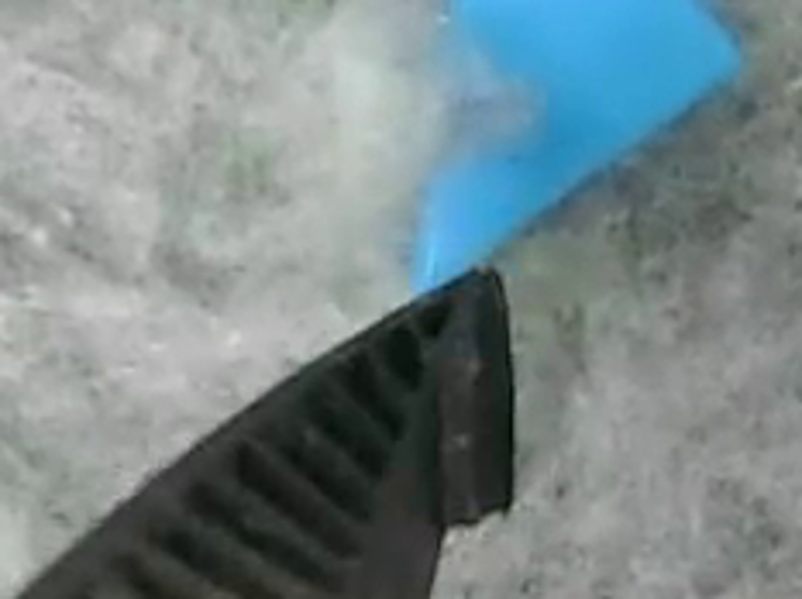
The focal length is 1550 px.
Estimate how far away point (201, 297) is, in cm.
13.7
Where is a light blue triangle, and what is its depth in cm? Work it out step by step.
Location: (576, 5)
Endpoints: (451, 10), (737, 48)
Span in pixels = √((737 - 451)² + (48 - 10)²) = 289 px
Actual span ≈ 2.4 cm
Depth = focal length × actual span / span in pixels = 1550 × 2.4 / 289 = 12.9 cm
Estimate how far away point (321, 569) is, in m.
0.096
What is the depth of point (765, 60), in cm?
13.6
